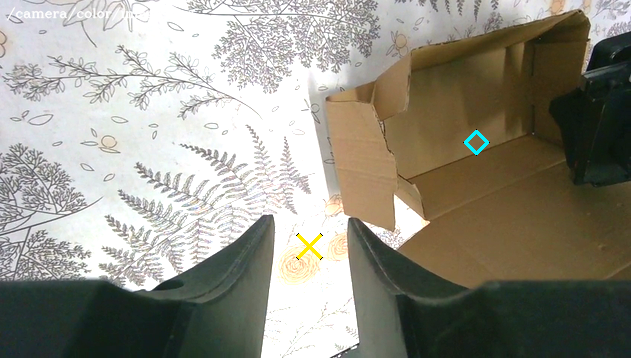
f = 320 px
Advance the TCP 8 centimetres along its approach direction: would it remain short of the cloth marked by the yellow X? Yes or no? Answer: no
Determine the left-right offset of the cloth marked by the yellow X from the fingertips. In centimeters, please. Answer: left: 0.5 centimetres
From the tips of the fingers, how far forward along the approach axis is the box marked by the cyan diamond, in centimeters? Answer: ~14.1 centimetres
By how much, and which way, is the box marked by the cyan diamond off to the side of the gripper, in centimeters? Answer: right: 15.2 centimetres
